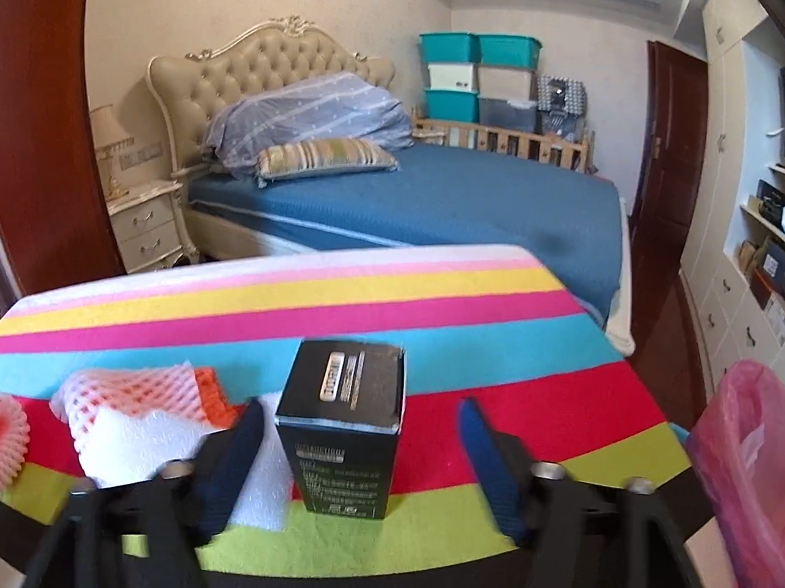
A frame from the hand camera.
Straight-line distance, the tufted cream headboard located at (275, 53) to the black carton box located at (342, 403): 7.9 feet.
